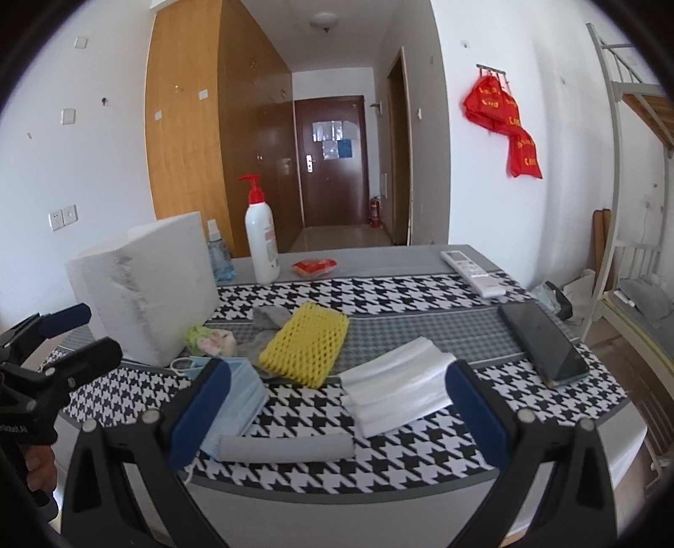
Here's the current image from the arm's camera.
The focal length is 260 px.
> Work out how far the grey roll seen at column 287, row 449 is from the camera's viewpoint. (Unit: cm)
17.0 cm
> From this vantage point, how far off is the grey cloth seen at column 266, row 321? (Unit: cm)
33.3 cm
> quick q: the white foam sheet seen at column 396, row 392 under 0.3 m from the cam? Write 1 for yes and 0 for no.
1
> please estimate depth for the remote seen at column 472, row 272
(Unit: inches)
16.1 in
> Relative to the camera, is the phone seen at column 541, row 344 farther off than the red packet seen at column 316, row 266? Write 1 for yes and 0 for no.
0
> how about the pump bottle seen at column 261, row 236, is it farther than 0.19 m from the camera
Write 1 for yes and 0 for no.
1
